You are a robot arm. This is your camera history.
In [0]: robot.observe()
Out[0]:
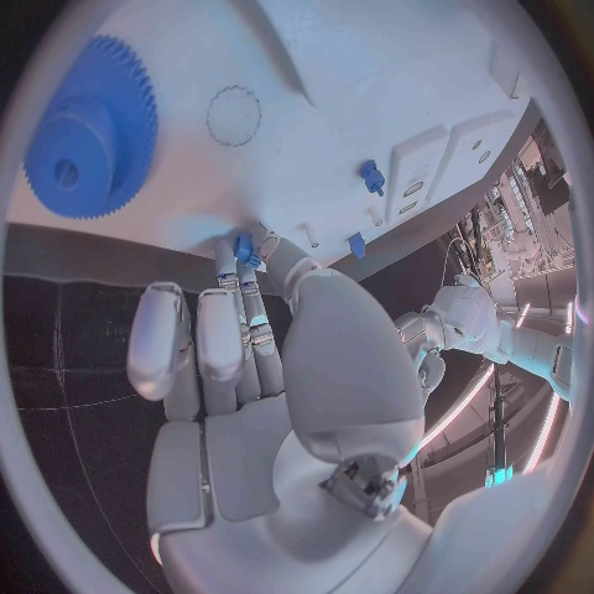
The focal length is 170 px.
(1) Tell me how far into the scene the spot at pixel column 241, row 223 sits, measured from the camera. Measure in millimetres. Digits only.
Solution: 117
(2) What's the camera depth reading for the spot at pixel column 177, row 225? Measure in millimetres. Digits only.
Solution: 89
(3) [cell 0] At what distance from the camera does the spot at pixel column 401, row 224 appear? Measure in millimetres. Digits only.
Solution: 238
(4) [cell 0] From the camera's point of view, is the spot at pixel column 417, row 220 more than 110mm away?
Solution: yes
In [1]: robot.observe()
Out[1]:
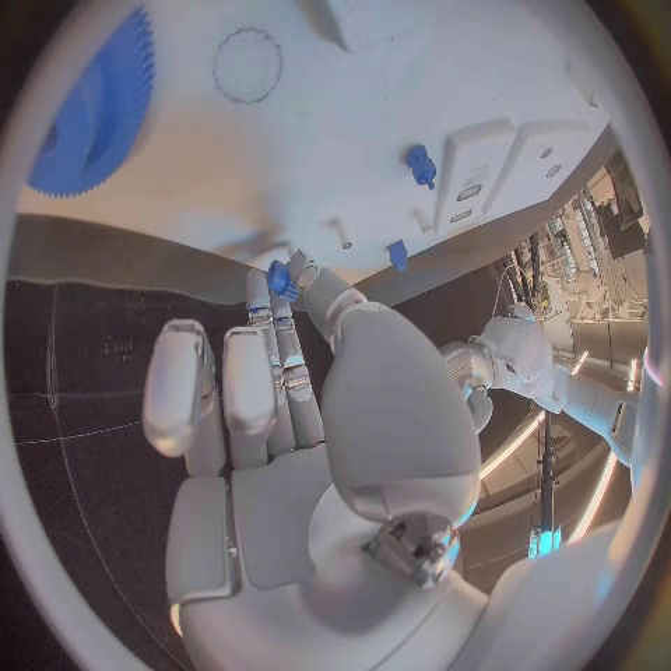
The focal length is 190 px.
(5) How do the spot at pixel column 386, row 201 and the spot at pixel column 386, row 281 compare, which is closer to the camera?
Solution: spot at pixel column 386, row 201
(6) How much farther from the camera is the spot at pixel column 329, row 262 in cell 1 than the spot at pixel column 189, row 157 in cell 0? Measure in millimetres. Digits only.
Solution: 139
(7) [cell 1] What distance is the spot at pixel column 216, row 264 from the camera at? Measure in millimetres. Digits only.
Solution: 129
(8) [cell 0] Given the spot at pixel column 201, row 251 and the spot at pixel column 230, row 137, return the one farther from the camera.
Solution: spot at pixel column 201, row 251
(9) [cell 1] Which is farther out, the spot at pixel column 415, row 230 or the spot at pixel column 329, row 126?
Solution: spot at pixel column 415, row 230
